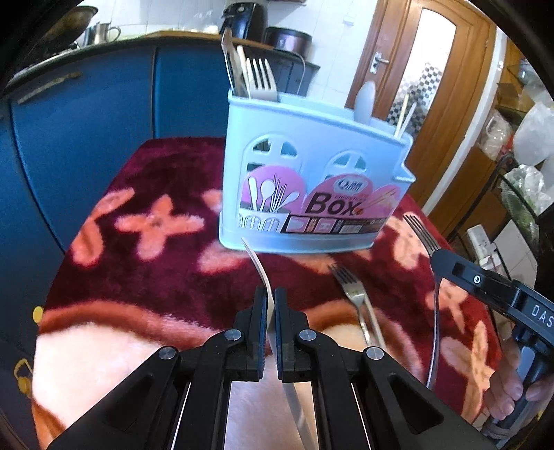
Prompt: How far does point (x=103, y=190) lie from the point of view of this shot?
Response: 0.423 meters

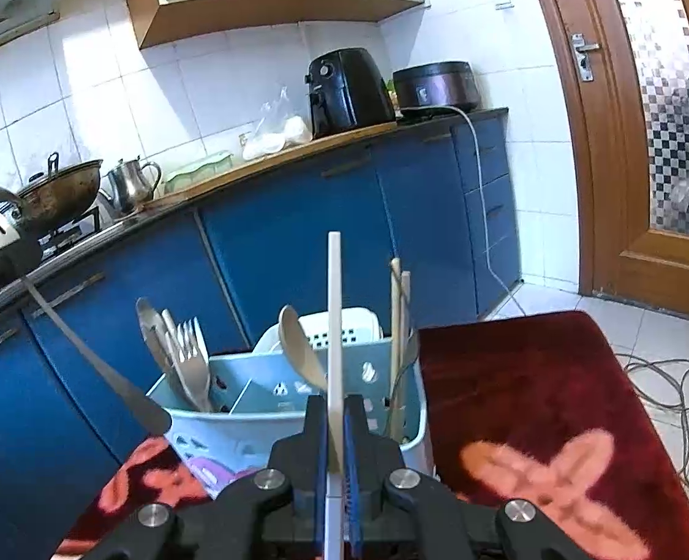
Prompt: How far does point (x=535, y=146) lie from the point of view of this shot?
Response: 1.282 meters

